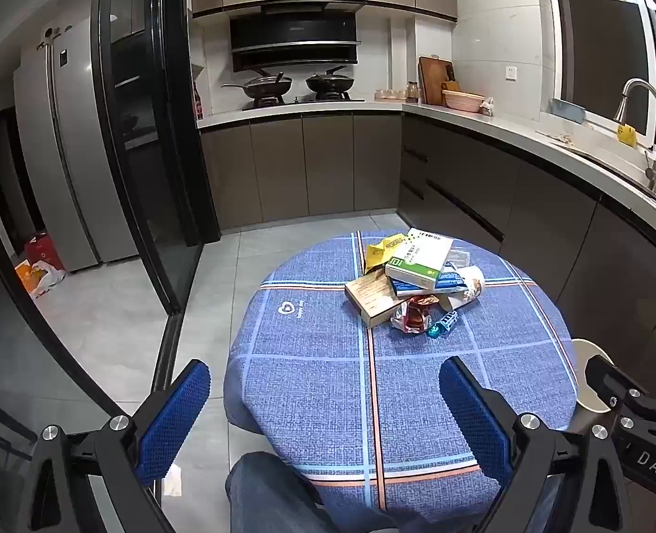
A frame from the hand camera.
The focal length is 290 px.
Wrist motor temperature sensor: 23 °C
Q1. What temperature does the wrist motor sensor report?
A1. The wrist motor sensor reports 23 °C.

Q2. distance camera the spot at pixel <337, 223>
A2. Approximately 190.2 cm

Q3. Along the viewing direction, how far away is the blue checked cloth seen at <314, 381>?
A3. Approximately 33.6 cm

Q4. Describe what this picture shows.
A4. A kitchen with dark cabinets and a round table covered in a blue cloth, with a pile of small packages on it and two black gripper arms with blue pads in front.

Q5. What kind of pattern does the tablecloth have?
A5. The tablecloth has a plaid pattern of crossing stripes.

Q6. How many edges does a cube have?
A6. Twelve edges

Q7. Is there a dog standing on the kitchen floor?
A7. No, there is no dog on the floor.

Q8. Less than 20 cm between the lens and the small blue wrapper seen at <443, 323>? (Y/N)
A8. N

